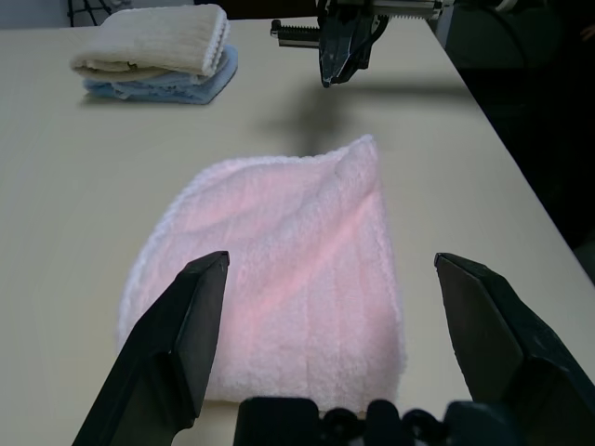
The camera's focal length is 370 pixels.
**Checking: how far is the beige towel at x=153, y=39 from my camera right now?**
40.1 cm

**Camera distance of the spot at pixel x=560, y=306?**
21.8 cm

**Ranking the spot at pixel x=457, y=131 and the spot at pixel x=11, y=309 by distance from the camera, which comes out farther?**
the spot at pixel x=457, y=131

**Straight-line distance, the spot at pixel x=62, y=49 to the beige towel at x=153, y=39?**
28.9 cm

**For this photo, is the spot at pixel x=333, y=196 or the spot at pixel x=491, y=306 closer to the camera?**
the spot at pixel x=491, y=306

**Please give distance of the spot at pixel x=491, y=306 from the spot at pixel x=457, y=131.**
31.8 cm

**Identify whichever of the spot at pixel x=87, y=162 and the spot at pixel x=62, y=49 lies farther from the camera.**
the spot at pixel x=62, y=49

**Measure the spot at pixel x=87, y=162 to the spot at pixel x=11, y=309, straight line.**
16.3 cm

